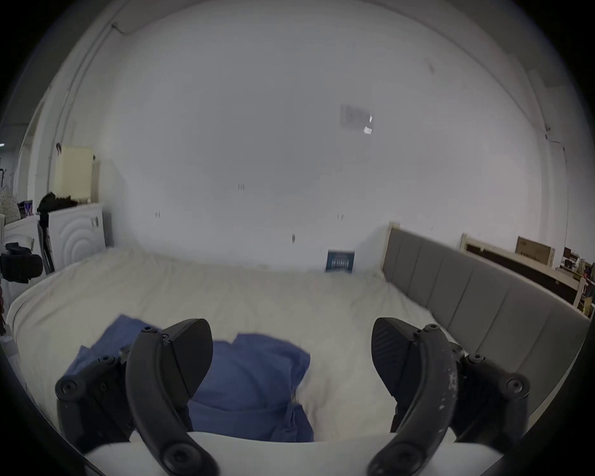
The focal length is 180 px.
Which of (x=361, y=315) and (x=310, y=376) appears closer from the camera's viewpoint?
(x=310, y=376)

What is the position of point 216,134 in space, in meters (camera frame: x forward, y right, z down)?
(0.943, -0.501, -0.645)

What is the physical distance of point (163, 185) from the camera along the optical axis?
995 mm

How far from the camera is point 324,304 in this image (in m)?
0.702

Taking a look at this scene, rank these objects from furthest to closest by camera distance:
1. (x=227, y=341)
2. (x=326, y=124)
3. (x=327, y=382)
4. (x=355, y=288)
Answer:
(x=326, y=124) → (x=355, y=288) → (x=227, y=341) → (x=327, y=382)

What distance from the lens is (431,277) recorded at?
1.963 feet

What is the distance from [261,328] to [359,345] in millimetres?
313

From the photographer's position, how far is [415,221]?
110.6 centimetres

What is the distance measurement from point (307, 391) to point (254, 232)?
2.972 feet

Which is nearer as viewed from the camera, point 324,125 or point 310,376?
point 310,376

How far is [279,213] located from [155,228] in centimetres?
92.2

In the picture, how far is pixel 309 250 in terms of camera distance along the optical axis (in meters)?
1.123

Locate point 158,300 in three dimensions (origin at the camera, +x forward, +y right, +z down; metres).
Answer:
(0.544, -0.543, 0.245)

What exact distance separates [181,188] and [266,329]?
102.3 cm

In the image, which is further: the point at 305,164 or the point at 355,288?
the point at 305,164

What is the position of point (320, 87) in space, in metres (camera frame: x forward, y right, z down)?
(0.894, 0.153, -0.958)

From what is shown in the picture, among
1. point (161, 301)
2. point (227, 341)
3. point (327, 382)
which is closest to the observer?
point (327, 382)

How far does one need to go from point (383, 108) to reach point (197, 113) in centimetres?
124.5

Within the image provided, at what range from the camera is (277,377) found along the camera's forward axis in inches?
13.18

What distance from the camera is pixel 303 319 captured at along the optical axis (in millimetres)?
597

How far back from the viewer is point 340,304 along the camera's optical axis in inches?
27.94

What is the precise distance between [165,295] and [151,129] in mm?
1206

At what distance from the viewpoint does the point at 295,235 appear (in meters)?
1.101
